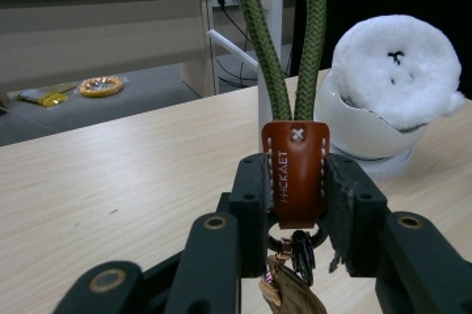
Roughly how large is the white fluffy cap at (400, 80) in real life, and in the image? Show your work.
Actual size: about 12.3 cm
Endpoints: (379, 16), (415, 126)
Size in pixels = sqrt((415 - 379)^2 + (126 - 16)^2) = 116 px
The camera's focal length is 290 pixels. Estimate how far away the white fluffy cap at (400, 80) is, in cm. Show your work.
Depth = focal length * actual size / size in pixels = 290 * 12.3 / 116 = 30.8 cm
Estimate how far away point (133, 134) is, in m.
0.399
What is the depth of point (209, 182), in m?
0.324
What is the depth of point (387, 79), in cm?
30.2
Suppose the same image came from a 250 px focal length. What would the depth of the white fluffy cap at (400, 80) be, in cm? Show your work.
Depth = focal length * actual size / size in pixels = 250 * 12.3 / 116 = 26.5 cm
